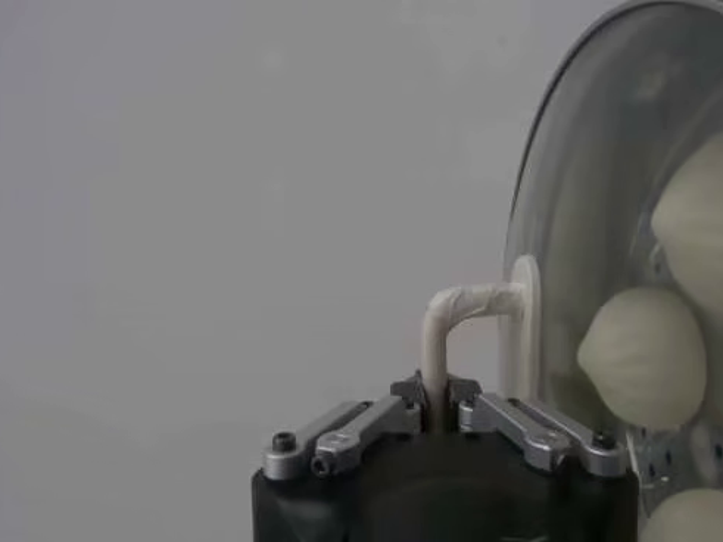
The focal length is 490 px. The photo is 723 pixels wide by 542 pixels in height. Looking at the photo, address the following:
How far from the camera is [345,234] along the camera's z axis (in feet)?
1.69

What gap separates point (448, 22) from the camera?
50.4cm

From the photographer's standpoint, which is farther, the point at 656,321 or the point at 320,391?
the point at 320,391

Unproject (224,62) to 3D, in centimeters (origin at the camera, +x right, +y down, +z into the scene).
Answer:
(-13.9, -21.3, 51.0)

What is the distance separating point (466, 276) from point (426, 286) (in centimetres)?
4.4

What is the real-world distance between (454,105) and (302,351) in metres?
0.30

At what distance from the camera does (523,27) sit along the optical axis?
1.644 ft

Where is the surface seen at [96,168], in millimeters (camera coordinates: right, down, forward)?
(-267, -103, 513)

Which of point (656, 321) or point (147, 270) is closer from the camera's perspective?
point (656, 321)

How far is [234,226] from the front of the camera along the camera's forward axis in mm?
515

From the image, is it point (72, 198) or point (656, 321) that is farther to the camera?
point (72, 198)

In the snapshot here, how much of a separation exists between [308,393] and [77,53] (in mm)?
416

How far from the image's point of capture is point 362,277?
514 millimetres

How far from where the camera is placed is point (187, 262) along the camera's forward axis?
514mm

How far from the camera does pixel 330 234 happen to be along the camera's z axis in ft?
1.69

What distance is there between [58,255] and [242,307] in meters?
0.19

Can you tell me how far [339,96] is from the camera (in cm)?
51.1
